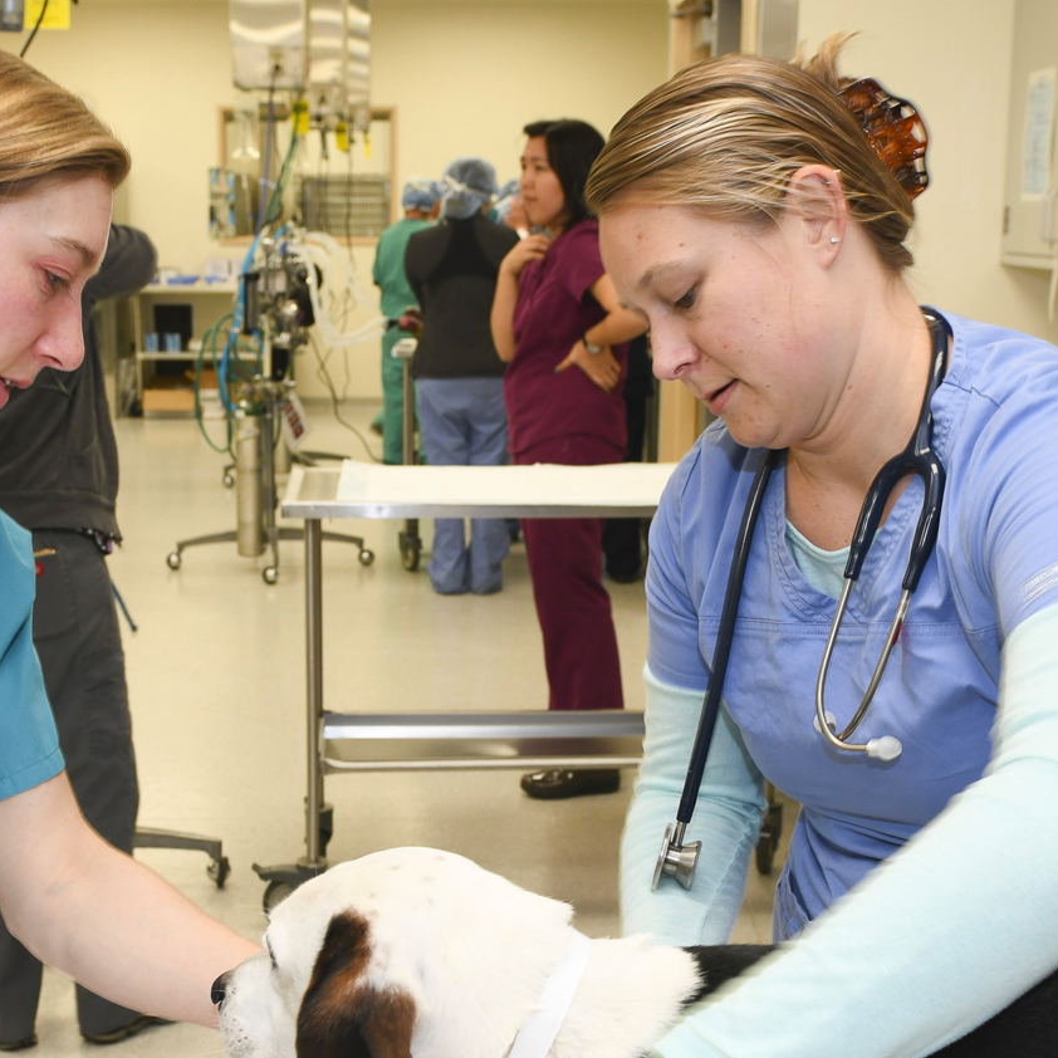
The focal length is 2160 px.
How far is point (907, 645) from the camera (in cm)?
134.6
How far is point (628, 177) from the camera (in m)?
1.307
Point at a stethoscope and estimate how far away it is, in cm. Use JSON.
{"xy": [857, 552], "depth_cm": 135.5}
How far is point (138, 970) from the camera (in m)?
1.441
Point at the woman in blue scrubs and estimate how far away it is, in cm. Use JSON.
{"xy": [970, 682], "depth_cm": 132.1}
